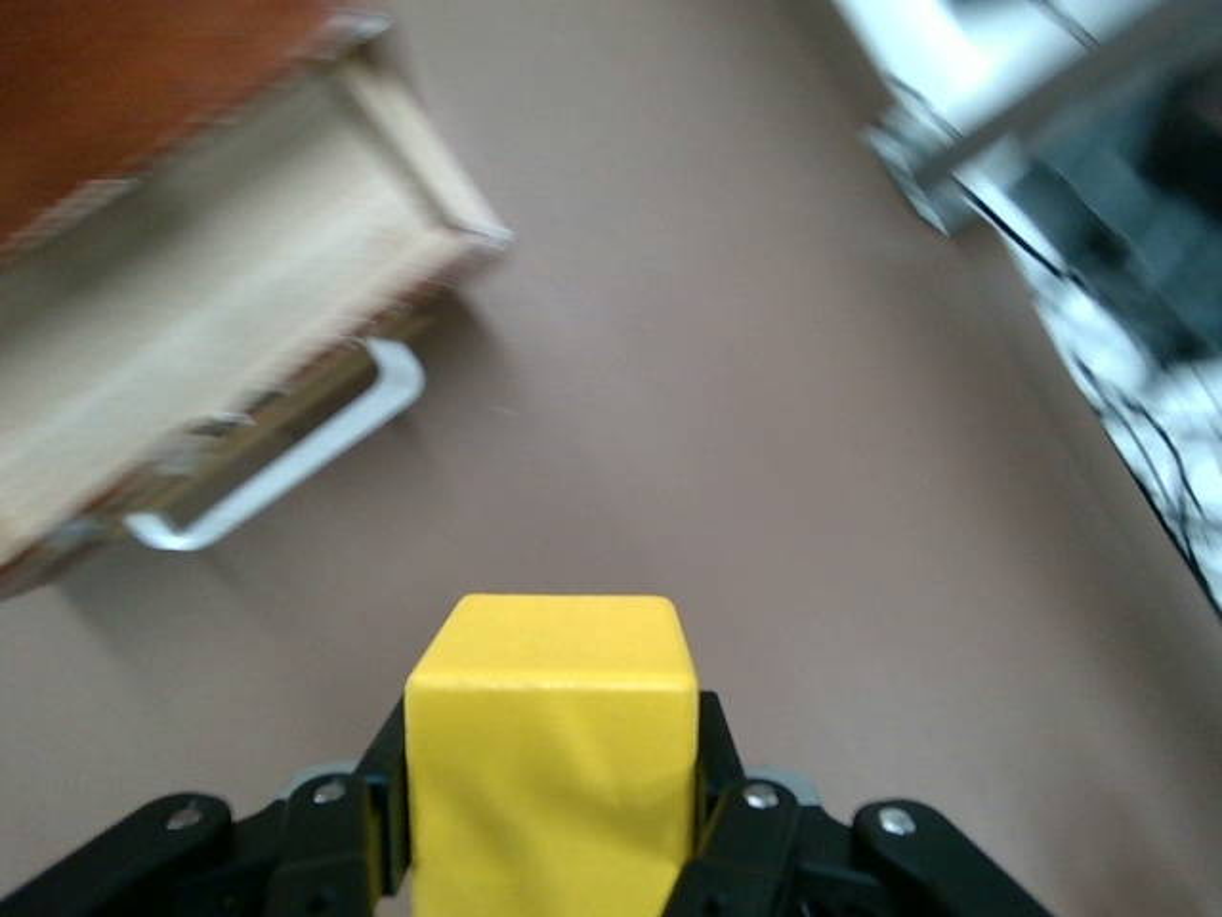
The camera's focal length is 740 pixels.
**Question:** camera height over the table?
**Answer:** ~0.572 meters.

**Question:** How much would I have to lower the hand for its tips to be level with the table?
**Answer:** ~0.409 meters.

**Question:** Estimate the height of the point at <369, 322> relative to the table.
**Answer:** ~0.176 meters.

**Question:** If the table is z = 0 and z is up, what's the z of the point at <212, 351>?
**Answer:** ~0.125 meters.

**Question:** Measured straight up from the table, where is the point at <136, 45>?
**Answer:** ~0.210 meters.

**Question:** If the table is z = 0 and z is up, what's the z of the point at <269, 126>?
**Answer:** ~0.139 meters.

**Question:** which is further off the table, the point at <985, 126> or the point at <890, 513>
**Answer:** The point at <985, 126>.

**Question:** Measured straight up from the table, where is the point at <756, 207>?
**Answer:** ~0.000 meters.

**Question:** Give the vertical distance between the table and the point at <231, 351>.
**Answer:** ~0.125 meters.

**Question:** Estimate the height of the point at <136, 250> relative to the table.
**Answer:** ~0.128 meters.

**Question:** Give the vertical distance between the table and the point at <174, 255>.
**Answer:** ~0.126 meters.

